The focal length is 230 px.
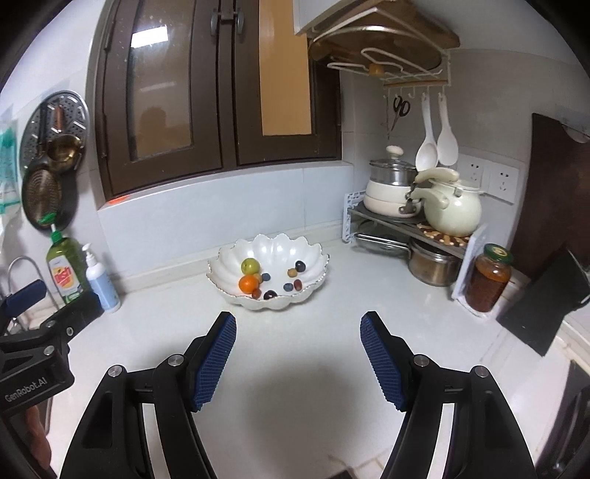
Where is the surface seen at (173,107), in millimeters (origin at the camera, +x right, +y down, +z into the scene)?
(-334, -393, 450)

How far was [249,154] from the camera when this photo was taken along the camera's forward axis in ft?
1.95

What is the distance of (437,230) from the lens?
1.598 feet

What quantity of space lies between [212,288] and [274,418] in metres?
0.36

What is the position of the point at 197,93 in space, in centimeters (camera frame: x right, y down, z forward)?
(-26.8, -42.6, 44.8)

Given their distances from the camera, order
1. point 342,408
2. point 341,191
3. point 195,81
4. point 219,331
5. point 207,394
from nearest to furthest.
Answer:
point 207,394 → point 219,331 → point 342,408 → point 195,81 → point 341,191

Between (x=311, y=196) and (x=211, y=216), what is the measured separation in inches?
11.72

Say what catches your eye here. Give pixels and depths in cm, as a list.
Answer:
- corner rack [413,236]: 50.7 cm
- cream kettle [451,210]: 42.7 cm
- white scalloped bowl [236,258]: 58.4 cm
- jar [488,278]: 37.2 cm

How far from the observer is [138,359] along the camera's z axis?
1.066ft

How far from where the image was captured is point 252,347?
379 mm

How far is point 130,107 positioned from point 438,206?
0.82 m

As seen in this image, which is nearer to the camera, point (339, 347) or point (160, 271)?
point (339, 347)

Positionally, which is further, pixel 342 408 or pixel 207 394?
pixel 342 408

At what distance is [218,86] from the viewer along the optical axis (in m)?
0.46

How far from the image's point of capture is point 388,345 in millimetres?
84

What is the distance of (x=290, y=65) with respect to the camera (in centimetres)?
52.7

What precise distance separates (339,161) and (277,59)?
40.7 cm

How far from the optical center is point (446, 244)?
17.25 inches
